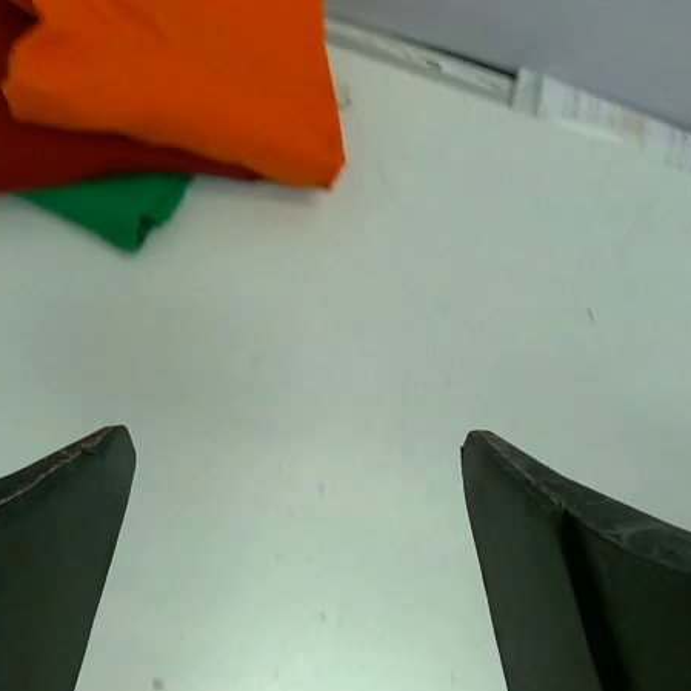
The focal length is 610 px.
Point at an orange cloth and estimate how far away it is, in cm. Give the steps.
Position in the image: (223, 80)
Opposite edges: (5, 93), (333, 93)
Span in the image = 333 - 5 = 328 px
Physical span ≈ 20.2 cm
Distance = focal length × physical span / span in the image = 610 × 20.2 / 328 = 37.6 cm
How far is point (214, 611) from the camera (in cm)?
37.2
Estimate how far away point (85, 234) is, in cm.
41.4
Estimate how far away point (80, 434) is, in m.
0.382
